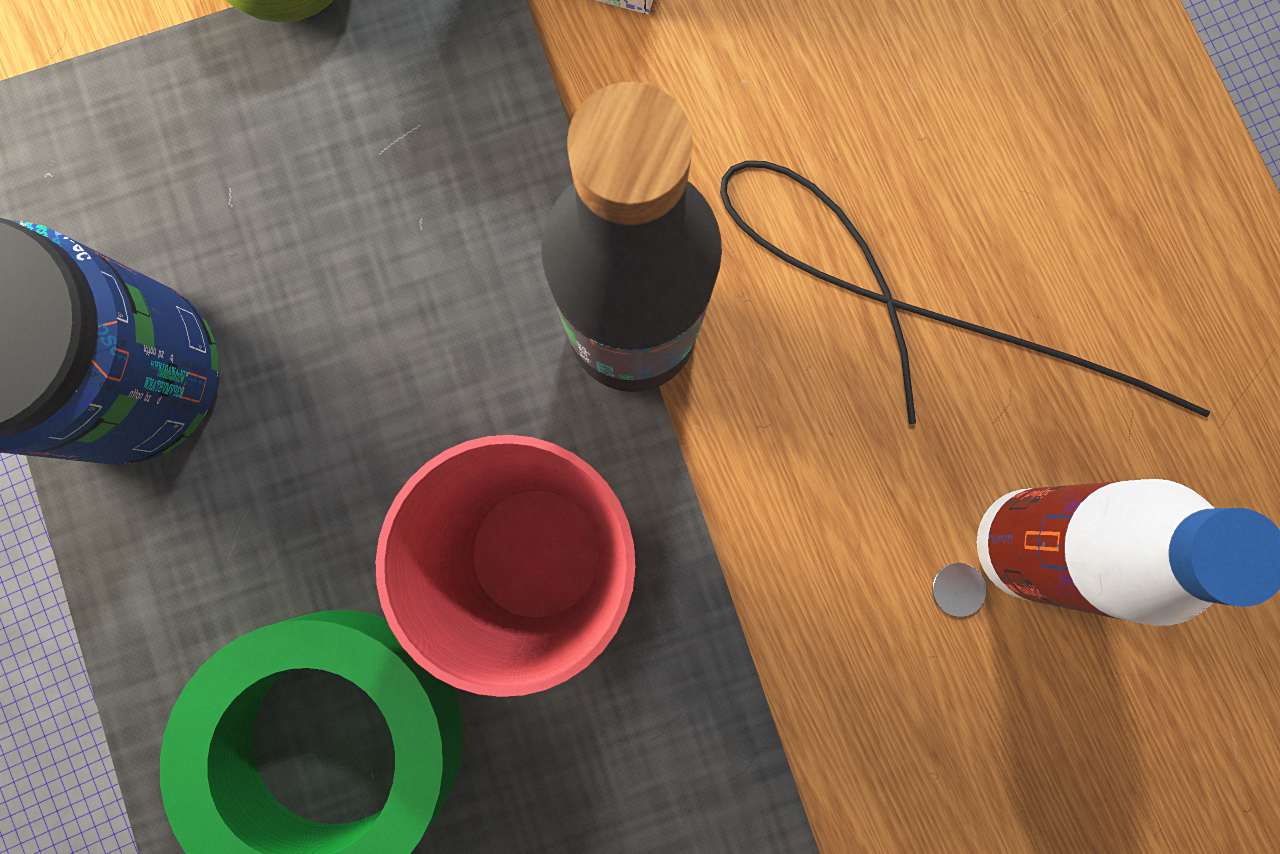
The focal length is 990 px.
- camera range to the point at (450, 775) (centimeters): 42.2
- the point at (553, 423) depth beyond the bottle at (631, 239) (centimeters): 19.7
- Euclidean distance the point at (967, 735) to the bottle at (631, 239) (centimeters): 30.7
